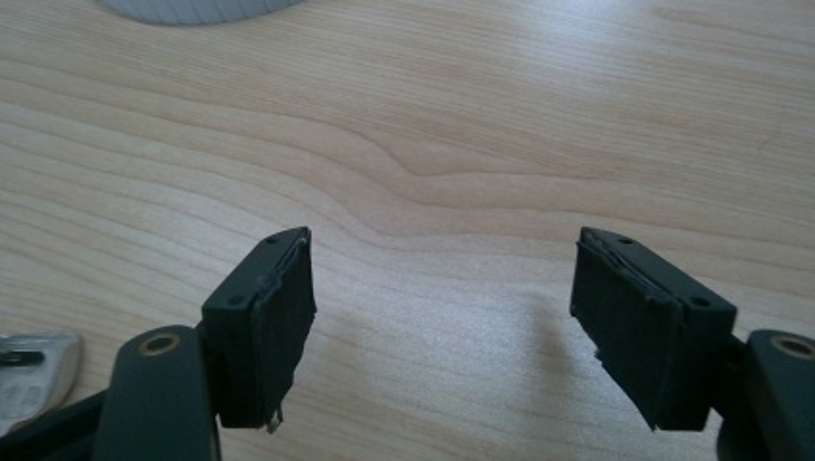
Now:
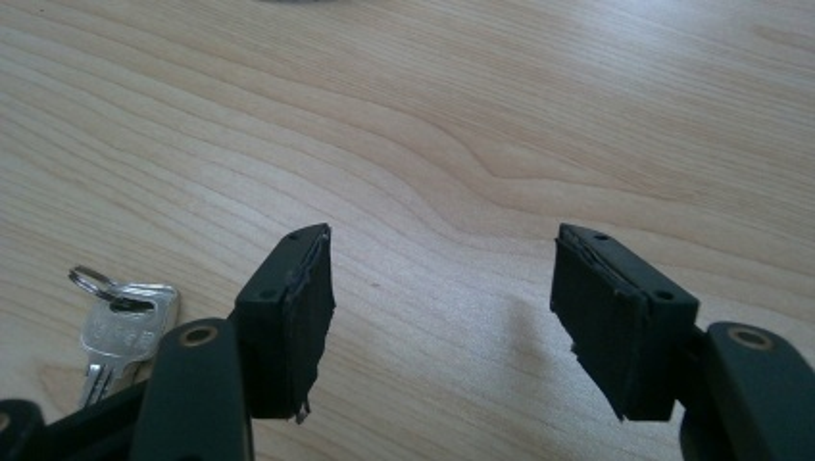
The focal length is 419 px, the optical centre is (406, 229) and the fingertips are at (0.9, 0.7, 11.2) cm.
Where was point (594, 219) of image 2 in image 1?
[519, 207]
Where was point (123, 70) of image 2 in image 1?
[19, 108]
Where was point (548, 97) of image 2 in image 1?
[463, 91]
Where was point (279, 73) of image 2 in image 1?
[188, 96]
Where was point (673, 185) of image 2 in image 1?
[593, 163]
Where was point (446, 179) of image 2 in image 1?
[365, 184]
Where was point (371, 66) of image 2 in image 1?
[283, 79]
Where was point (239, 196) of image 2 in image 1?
[147, 226]
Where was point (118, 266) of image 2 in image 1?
[11, 318]
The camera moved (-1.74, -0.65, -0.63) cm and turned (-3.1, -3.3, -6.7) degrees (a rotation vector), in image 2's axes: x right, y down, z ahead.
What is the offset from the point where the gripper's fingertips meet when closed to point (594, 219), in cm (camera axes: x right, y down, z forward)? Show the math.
In image 1: (519, 207)
Lens distortion: small
With the camera's turn undone = (519, 207) rotated by (3.1, 3.3, 6.7) degrees = (549, 199)
Shift in x = 549 − 594 = -45 px
Pixels from centre = 549 − 406 = 143 px
Depth = (focal length × move right − pixels from centre × move ahead) ÷ shift = (419 × (-1.74) − 143 × (-0.63)) ÷ (-45) = (-729.06 − (-90.09)) ÷ (-45) = -638.97 ÷ (-45) = 14.2 cm
Right of the camera = (x − centre x) × depth ÷ focal length = (594 − 406) × 14.2 ÷ 419 = 6.4 cm
Down from the camera = (y − centre y) × depth ÷ focal length = (219 − 229) × 14.2 ÷ 419 = -0.3 cm
Offset = (right, down, depth) − fingertips = (6.4, -0.3, 14.2) − (0.9, 0.7, 11.2) = (5.5, -1.0, 3.0) cm
Would closing now pinch that exact spot? no
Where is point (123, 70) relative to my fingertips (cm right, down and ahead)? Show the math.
In image 1: (19, 108)
Lens distortion: small
With the camera's turn undone = (19, 108) rotated by (3.1, 3.3, 6.7) degrees = (72, 48)
Shift in x = 72 − 123 = -51 px
Pixels from centre = 72 − 406 = -334 px
Depth = (focal length × move right − pixels from centre × move ahead) ÷ shift = (419 × (-1.74) − (-334) × (-0.63)) ÷ (-51) = (-729.06 − 210.42) ÷ (-51) = -939.48 ÷ (-51) = 18.4 cm
Right of the camera ≈ -12.6 cm
Down from the camera ≈ -7.1 cm
Offset = (right, down, depth) − fingertips = (-12.6, -7.1, 18.4) − (0.9, 0.7, 11.2) = (-13.5, -7.8, 7.2) cm
Would closing now pinch that exact spot? no
